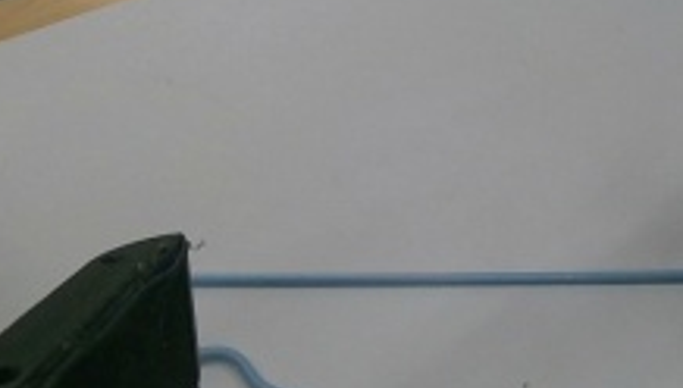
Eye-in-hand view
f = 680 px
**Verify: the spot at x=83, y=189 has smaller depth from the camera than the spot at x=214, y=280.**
no

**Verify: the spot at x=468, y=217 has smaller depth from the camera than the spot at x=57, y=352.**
no

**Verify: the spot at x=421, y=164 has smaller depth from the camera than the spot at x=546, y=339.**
no

